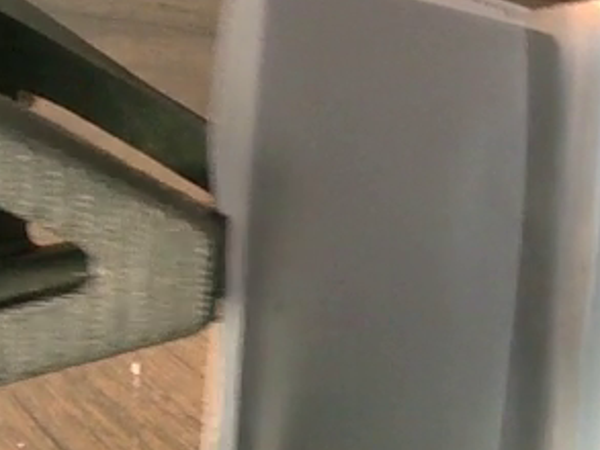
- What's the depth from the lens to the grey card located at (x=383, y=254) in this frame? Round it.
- approximately 12 cm
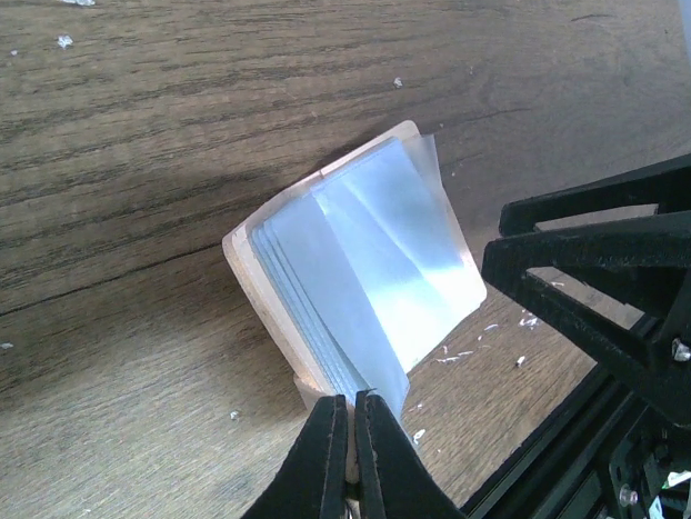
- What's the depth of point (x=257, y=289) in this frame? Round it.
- approximately 15 cm
